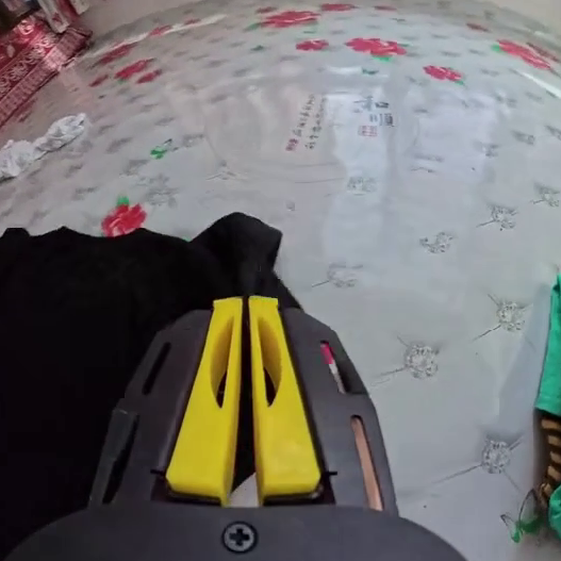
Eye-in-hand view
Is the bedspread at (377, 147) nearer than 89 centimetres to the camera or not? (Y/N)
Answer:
Y
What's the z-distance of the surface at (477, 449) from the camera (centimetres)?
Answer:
About 21.4 centimetres.
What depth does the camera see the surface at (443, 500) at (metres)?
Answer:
The depth is 0.197 metres.
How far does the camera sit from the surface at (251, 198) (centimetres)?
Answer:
The depth is 38.2 centimetres.
